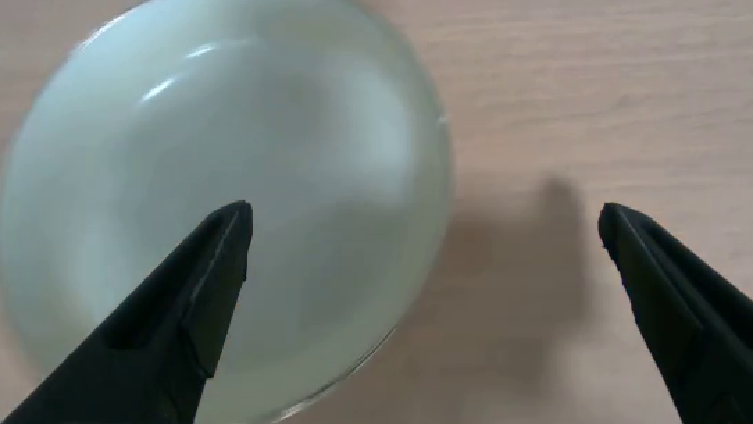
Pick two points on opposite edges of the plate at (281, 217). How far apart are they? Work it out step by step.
Physical size ≈ 16.6 cm
Opposite edges: (24, 123), (428, 271)
Size in pixels = sqrt((428 - 24)^2 + (271 - 123)^2) = 430 px
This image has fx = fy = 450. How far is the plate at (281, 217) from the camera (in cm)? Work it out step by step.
Depth = focal length * physical size / size in pixels = 450 * 16.6 / 430 = 17.4 cm
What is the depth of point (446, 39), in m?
0.201
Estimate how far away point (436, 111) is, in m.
0.168
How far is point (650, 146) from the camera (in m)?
0.172
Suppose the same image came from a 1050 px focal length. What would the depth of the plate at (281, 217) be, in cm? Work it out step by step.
Depth = focal length * physical size / size in pixels = 1050 * 16.6 / 430 = 40.5 cm
